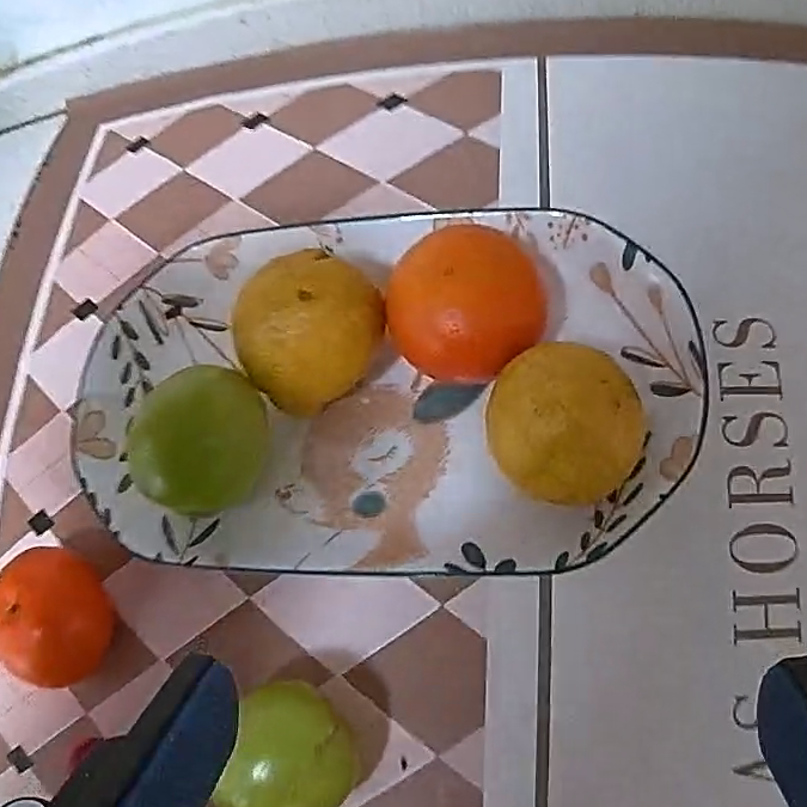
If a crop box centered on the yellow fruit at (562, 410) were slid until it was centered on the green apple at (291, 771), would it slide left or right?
Left
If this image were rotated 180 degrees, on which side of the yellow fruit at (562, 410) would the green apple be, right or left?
Right
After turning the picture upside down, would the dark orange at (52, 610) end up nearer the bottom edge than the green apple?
Yes
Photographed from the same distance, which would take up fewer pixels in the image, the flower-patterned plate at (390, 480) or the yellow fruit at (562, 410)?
The yellow fruit
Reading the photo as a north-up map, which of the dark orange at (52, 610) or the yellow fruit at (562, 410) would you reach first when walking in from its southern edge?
The dark orange
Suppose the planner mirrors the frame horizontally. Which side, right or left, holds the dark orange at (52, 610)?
Right
